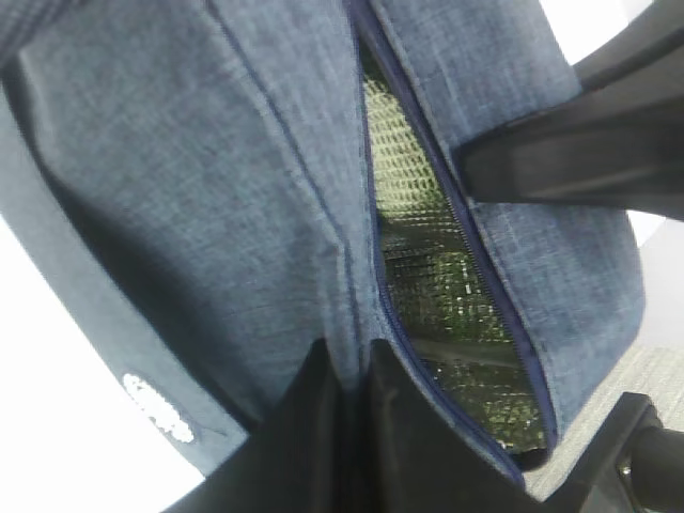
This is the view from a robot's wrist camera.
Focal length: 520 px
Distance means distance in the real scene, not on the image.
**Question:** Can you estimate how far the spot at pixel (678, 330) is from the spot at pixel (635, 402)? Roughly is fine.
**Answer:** The distance is about 79 cm.

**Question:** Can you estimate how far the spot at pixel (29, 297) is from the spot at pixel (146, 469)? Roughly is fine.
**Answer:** The distance is about 10 cm.

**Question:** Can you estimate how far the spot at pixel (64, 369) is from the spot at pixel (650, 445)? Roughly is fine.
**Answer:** The distance is about 46 cm.

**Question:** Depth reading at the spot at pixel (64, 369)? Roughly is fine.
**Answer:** 25 cm, roughly.

